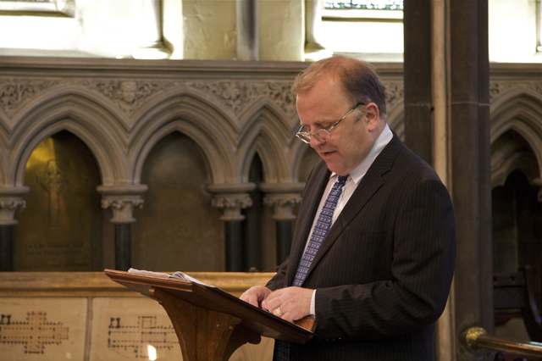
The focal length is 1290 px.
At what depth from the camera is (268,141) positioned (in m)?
11.1

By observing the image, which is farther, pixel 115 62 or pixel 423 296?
pixel 115 62

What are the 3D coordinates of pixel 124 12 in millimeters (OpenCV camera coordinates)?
(-1248, -1436, 11023)

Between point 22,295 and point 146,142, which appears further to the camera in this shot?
point 146,142

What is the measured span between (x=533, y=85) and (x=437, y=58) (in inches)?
228

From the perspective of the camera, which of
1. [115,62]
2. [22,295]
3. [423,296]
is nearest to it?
[423,296]

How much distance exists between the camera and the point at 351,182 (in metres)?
2.98

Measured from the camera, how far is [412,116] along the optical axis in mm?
5781

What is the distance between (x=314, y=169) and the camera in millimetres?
3471

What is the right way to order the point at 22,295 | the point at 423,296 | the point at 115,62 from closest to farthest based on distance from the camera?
the point at 423,296 → the point at 22,295 → the point at 115,62

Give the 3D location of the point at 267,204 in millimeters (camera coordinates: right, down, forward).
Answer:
(-33, 211, 11281)

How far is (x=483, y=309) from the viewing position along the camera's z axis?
5.83 m

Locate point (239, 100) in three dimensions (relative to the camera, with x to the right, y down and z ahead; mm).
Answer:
(-261, -659, 10617)

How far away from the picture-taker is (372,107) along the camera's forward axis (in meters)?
2.77

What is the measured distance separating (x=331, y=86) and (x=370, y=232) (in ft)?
1.05

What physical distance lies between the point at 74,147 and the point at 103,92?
46.4 inches

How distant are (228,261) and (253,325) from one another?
27.1 feet

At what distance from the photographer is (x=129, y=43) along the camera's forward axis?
1104cm

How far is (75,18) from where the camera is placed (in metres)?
10.9

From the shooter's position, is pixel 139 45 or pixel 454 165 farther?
pixel 139 45

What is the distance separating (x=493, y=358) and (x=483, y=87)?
1221 millimetres

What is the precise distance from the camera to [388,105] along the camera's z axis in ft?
36.0

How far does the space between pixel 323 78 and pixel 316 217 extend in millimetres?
486
